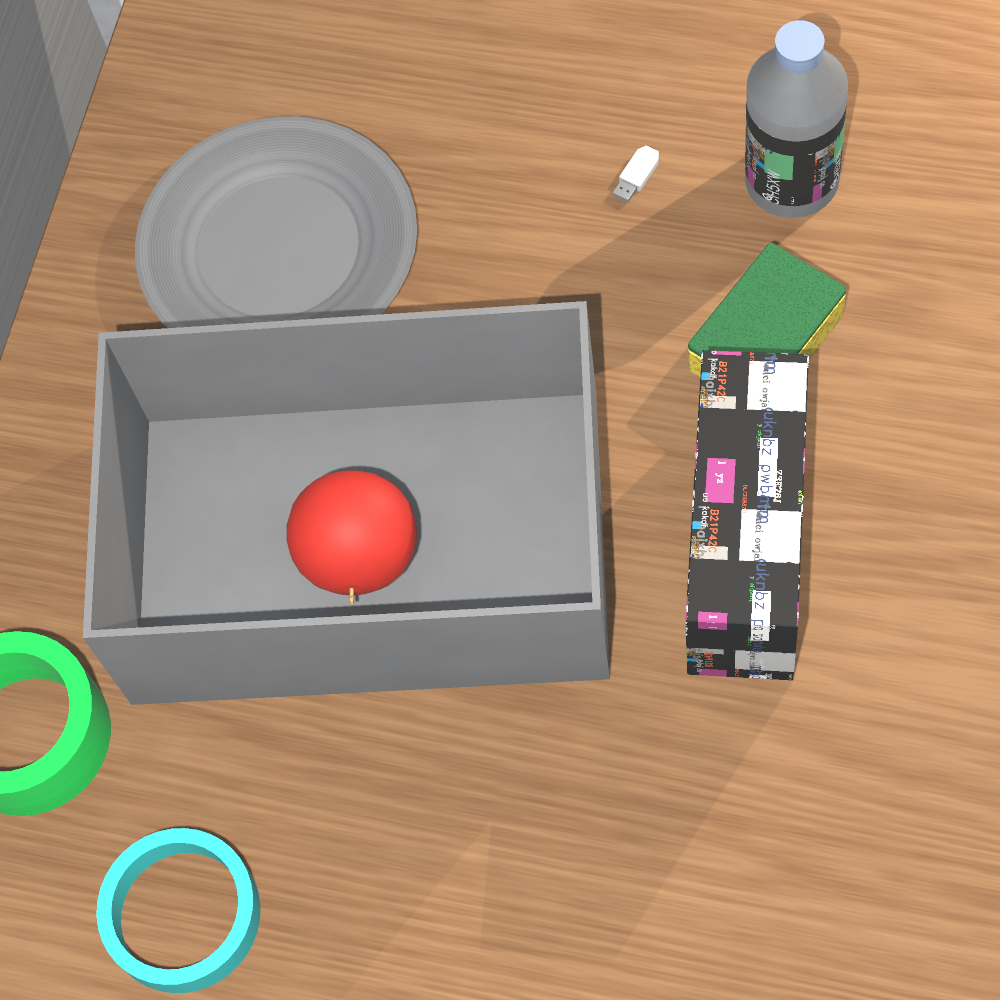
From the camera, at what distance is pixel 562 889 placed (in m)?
1.35

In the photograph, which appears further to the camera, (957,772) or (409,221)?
(409,221)

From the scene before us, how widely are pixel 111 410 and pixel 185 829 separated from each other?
0.26 meters

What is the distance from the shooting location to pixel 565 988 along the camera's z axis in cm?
133.0

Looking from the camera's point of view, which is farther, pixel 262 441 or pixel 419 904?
pixel 262 441

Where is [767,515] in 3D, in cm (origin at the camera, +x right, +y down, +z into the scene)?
(15.7, 0.9, 133.8)

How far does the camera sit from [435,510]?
145.8cm

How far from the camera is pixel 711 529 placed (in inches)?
52.66

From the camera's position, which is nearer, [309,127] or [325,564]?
[325,564]

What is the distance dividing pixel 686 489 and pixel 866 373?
142mm

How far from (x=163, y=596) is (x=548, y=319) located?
0.30 meters

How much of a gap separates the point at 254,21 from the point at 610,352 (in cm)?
37.4

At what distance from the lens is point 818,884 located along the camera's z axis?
1.34 m

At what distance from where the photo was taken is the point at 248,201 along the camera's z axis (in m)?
1.56

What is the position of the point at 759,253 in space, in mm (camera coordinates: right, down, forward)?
(173, -164, 1517)

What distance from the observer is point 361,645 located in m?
1.34

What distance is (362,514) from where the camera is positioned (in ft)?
4.51
